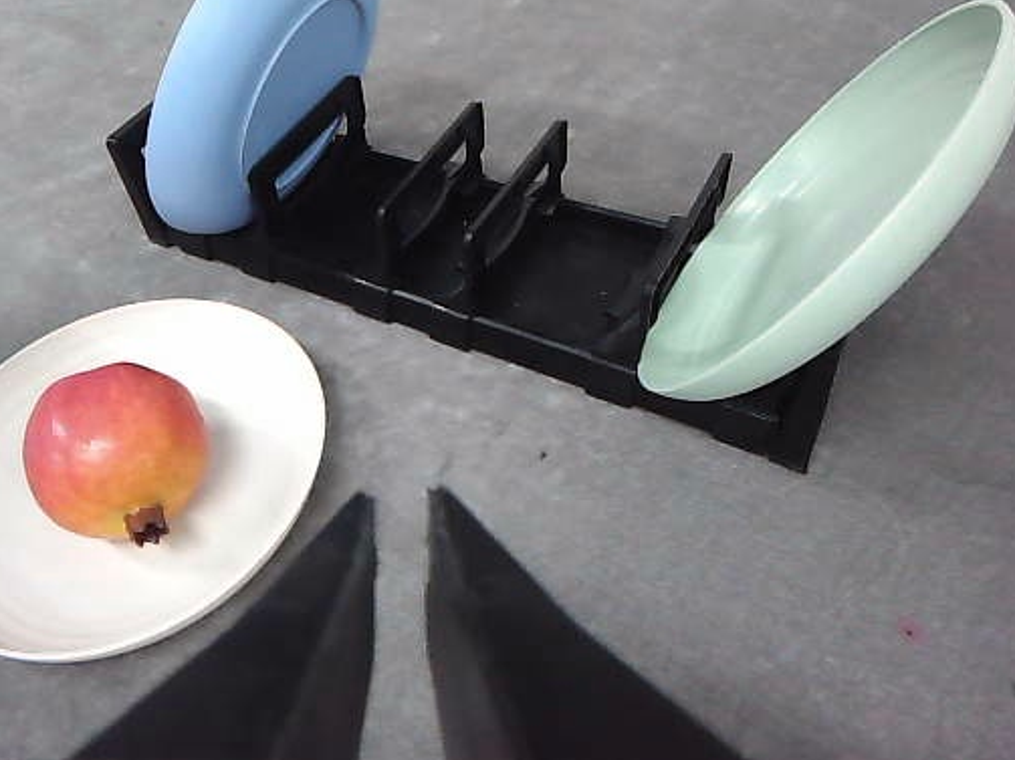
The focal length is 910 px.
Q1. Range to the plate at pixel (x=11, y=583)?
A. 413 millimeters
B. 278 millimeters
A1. A

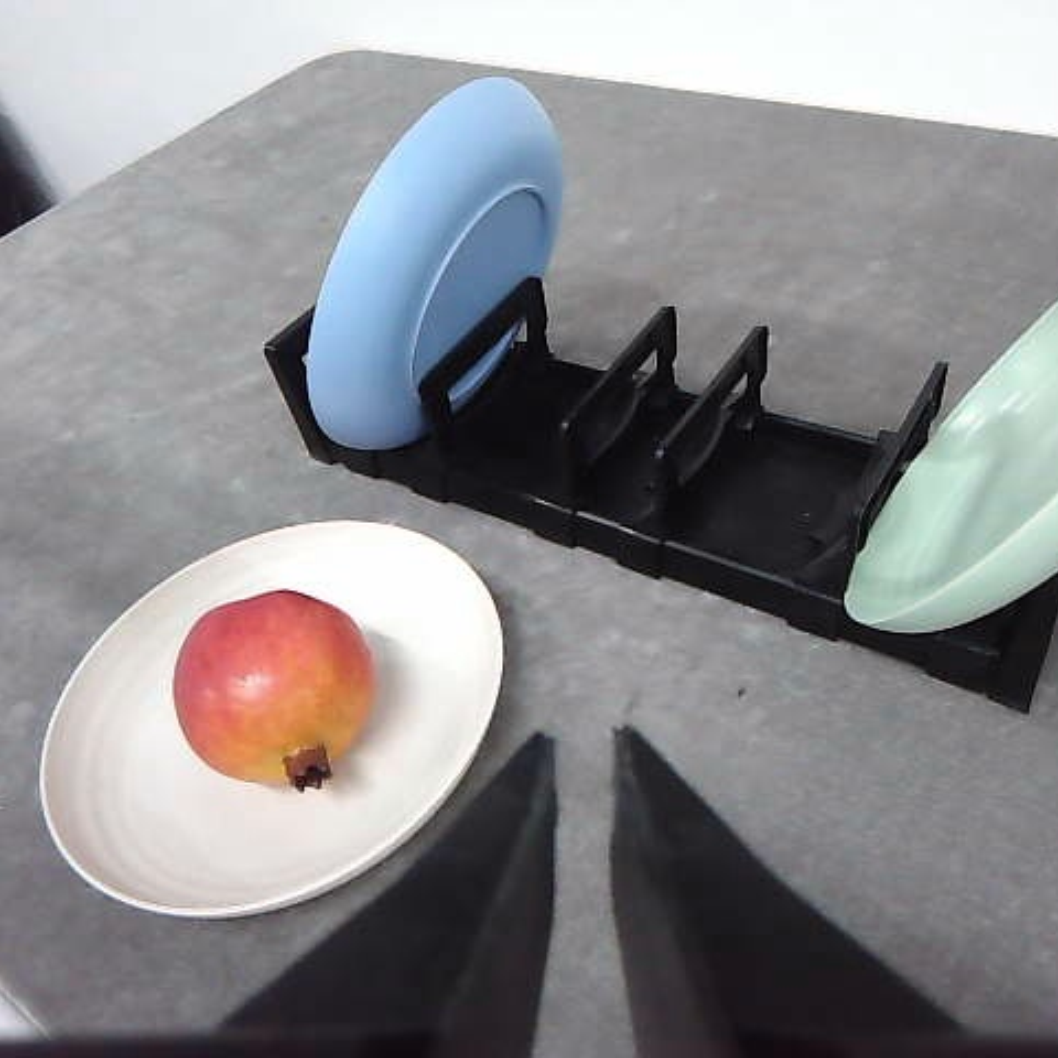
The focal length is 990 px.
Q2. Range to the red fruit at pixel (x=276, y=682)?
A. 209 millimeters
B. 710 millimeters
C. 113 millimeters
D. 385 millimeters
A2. D

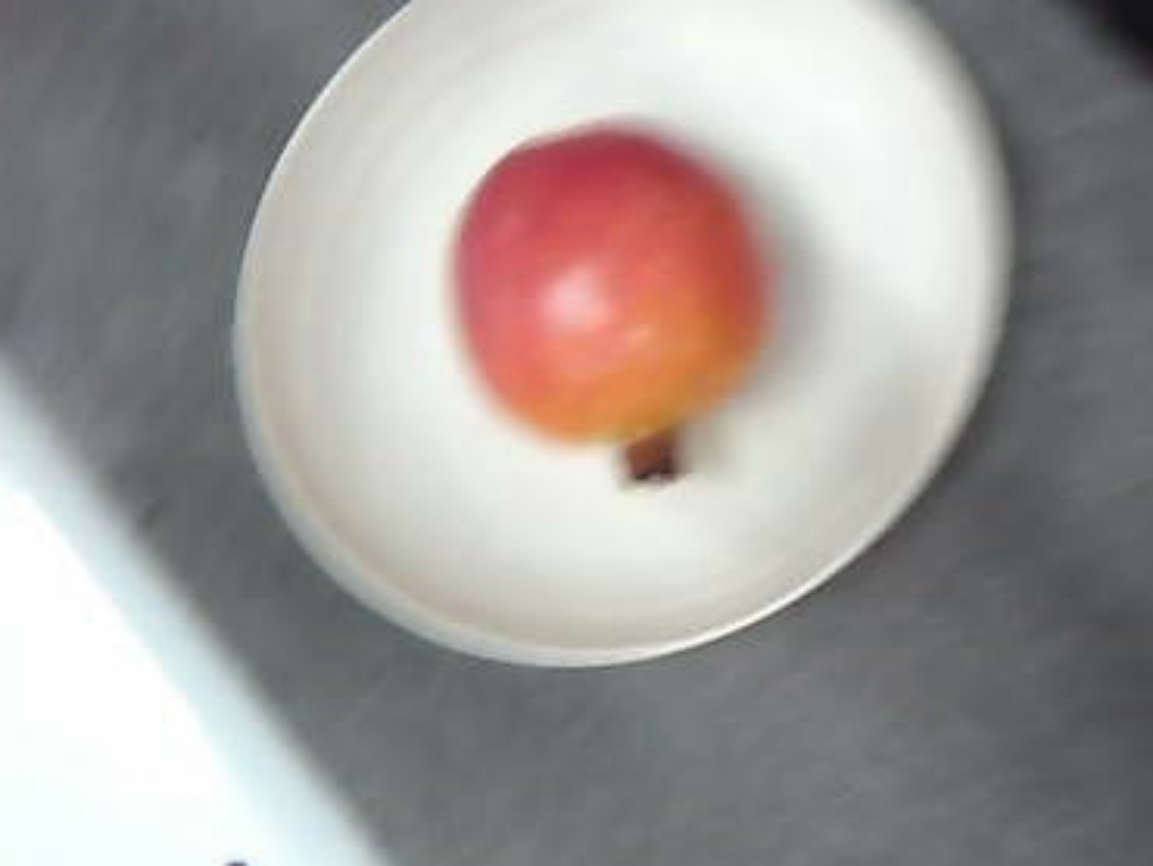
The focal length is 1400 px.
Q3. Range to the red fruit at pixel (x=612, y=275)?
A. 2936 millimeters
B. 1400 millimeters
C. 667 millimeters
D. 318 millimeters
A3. D

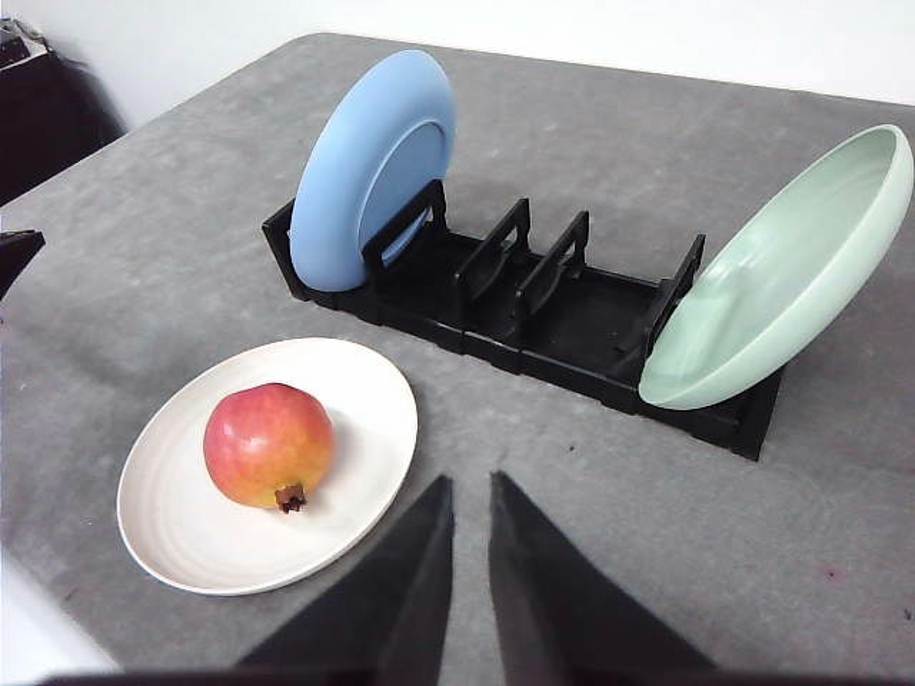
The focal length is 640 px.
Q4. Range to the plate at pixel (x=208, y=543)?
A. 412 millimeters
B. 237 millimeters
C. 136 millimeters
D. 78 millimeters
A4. A

